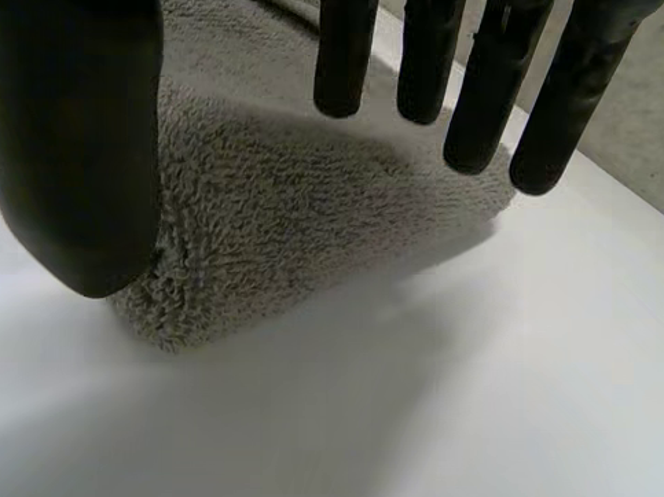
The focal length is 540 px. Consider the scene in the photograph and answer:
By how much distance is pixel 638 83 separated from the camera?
0.540 meters

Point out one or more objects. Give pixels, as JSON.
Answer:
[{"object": "towel", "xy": [293, 212]}]

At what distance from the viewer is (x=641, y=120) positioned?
0.544 meters

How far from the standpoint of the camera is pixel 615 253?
0.391m

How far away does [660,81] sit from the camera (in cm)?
52.8

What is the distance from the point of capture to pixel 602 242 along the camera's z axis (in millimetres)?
396

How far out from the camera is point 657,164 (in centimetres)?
54.3

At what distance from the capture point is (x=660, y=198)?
547 mm
